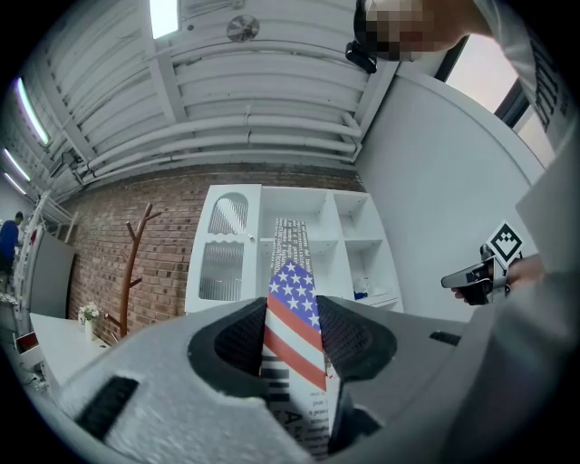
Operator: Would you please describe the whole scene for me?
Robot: The camera looks out over a gripper whose dark jaws are around an item printed with stars, stripes and text. Behind it are a white cabinet with open shelves, a wooden coat stand and a brick wall under a white ceiling with exposed pipes. A person is partly visible on the right, with a hand near a device bearing a black-and-white square marker.
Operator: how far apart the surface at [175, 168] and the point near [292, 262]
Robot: 183 cm
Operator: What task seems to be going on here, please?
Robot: Picking up or moving a printed item with a gripper
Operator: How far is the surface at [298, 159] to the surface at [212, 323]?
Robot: 157 cm
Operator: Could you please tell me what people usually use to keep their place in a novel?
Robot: A bookmark
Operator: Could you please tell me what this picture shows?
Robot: A wide-angle view from a gripper shows its dark jaws around a long item with a stars-and-stripes design, in a room with a brick wall and a white cabinet.
